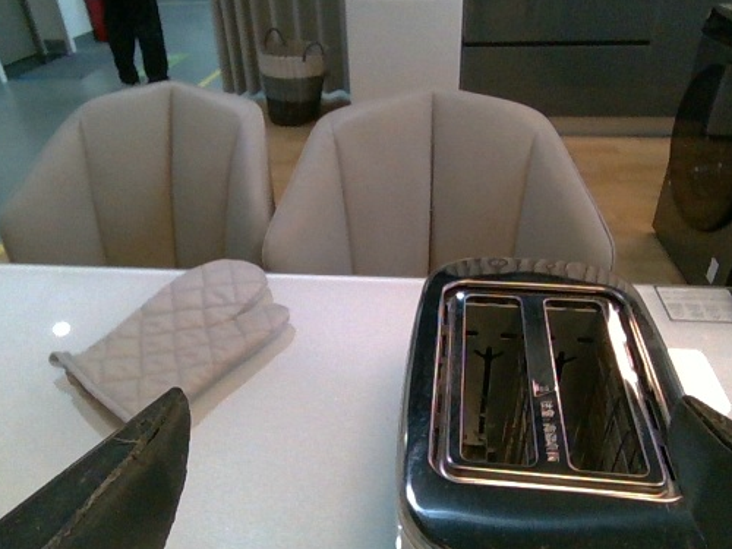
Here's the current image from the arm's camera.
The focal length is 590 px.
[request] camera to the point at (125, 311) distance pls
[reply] 72 cm
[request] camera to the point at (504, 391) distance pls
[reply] 42 cm
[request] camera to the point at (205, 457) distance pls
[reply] 53 cm
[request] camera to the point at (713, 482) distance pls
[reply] 9 cm
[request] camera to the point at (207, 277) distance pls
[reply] 72 cm
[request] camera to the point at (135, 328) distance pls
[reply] 64 cm
